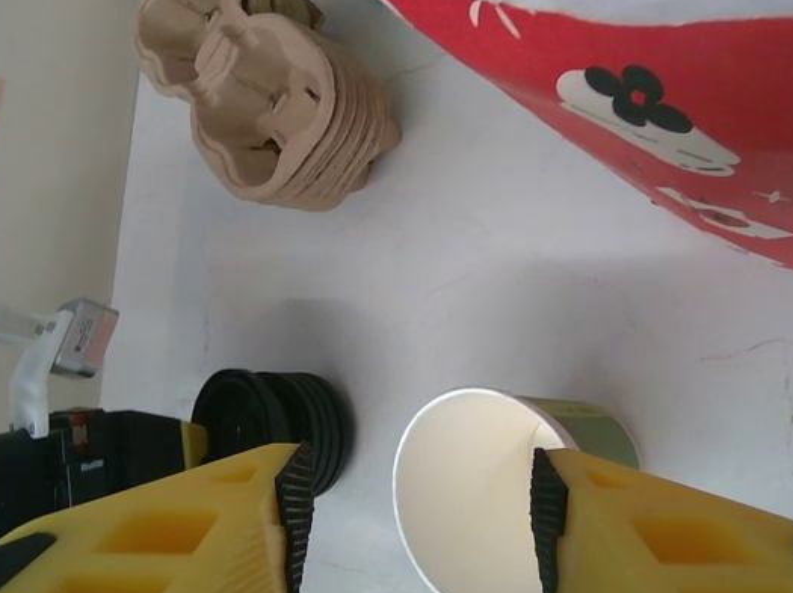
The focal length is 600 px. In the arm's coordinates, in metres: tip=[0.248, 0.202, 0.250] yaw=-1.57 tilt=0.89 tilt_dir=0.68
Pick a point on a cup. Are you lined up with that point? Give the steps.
Cup: pixel (462, 465)
Where the gripper would land if lowered vertically: (728, 406)
Offset right in the image ≈ -0.105 m
Offset up in the image ≈ -0.029 m
Image right, in the arm's axes = (cos(yaw), sin(yaw)) = (cos(-1.57), sin(-1.57)) = (0.001, -1.000)
Image up, in the arm's axes = (-sin(yaw), cos(yaw)) = (1.000, 0.001)
Move = offset right * image right + offset up * image up = -0.105 * (0.001, -1.000) + (-0.029) * (1.000, 0.001) = (-0.029, 0.105) m
Goal = tip + move = (0.248, 0.202) + (-0.029, 0.105) = (0.219, 0.307) m
Distance to move = sqrt((-0.029)^2 + 0.105^2) = 0.109 m
Lined up (within 0.02 m)? 0.109 >= 0.02, so no
